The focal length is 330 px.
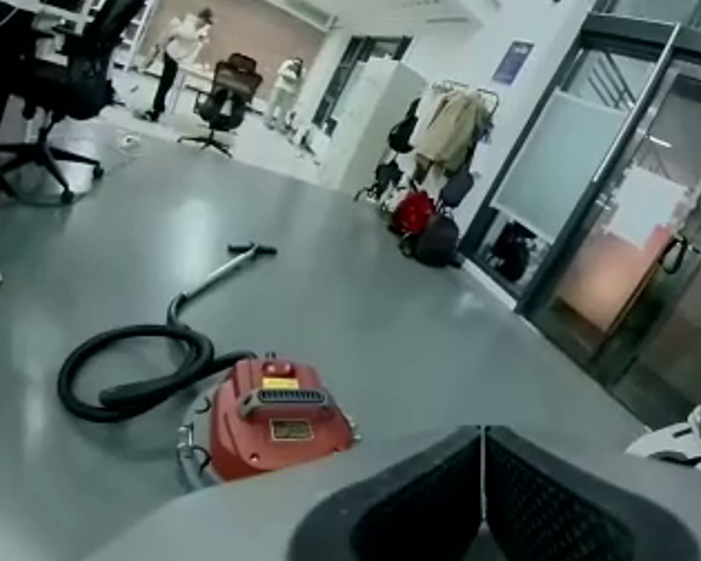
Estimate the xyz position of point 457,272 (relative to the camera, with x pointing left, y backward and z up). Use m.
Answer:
(-0.951, -2.955, 0.066)

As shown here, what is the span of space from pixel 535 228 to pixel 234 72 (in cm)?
355.5

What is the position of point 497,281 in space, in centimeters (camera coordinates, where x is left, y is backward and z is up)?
(-129.5, -282.0, -2.1)

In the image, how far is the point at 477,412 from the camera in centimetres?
139.8

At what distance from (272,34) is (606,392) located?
8.82 m

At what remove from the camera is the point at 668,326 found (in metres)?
1.52

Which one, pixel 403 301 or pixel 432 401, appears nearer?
pixel 432 401

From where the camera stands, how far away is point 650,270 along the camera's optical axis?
1647 mm

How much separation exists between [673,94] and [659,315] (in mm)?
1722

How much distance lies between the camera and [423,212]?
285.6 cm

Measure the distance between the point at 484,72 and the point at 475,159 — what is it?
117.0 centimetres

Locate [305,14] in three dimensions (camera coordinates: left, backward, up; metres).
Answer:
(1.399, -6.500, 5.692)

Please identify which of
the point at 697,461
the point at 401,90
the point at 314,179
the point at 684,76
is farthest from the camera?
the point at 314,179

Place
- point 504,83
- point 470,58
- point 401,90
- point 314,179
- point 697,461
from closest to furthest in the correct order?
point 697,461 < point 504,83 < point 470,58 < point 401,90 < point 314,179

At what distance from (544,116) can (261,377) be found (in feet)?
10.45

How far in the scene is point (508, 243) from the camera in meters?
2.82

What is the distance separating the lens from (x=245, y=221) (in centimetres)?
225.6

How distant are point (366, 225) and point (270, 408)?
2.71 meters

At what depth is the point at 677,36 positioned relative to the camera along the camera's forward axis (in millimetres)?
1342

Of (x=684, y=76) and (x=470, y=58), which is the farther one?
(x=470, y=58)

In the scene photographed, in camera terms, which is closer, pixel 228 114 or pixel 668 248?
pixel 668 248

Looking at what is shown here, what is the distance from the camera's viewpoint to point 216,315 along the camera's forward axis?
4.612 feet

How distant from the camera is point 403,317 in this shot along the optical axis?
1.94 metres
